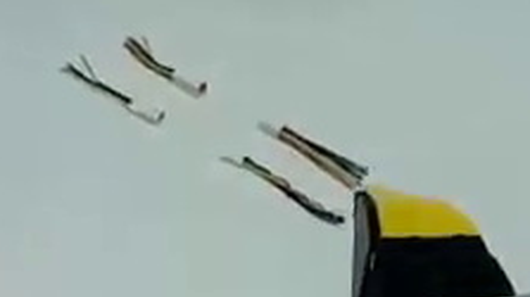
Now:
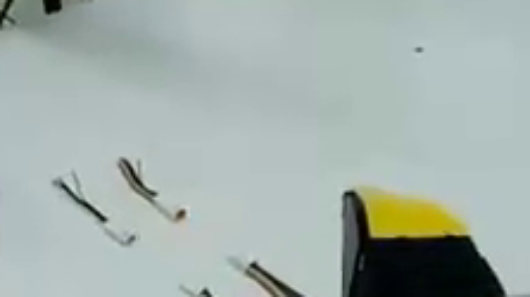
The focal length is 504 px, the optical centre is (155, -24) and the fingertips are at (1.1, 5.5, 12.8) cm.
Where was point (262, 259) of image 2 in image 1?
[291, 123]
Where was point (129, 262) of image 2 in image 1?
[156, 138]
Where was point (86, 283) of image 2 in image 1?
[111, 161]
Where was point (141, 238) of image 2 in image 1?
[167, 115]
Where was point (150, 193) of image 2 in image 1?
[167, 70]
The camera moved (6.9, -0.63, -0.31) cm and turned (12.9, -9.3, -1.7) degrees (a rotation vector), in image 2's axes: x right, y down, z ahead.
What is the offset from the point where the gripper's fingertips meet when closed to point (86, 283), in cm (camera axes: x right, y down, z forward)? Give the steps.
In image 1: (111, 161)
Lens distortion: too large to triangulate
Estimated depth ≈ 27.3 cm
Right of the camera ≈ -4.3 cm
Down from the camera ≈ 19.4 cm
Offset = (right, down, depth) − fingertips = (-4.3, 19.4, 27.3) − (1.1, 5.5, 12.8) = (-5.4, 13.9, 14.5) cm
If I closed now, would that point be between the fingertips? no
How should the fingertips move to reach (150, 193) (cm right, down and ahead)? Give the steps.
In image 1: (167, 70)
Lens distortion: significant, but it mostly cancels in the depth
Corrected for the turn = (167, 70) rotated by (-12.9, 9.3, 1.7) degrees = (249, 200)
Parallax in x = 249 − 150 = 99 px
Pixels from centre = 249 − 155 = 94 px
Depth = (focal length × move right − pixels from centre × move ahead) / parallax = (504 × 6.9 − 94 × (-0.31)) / 99 = (3477.6 − (-29.14)) / 99 = 3506.74 / 99 = 35.4 cm
Right of the camera ≈ -0.3 cm
Down from the camera ≈ 16.4 cm
Offset = (right, down, depth) − fingertips = (-0.3, 16.4, 35.4) − (1.1, 5.5, 12.8) = (-1.4, 10.9, 22.6) cm
If I closed now, would that point be between the fingertips? no
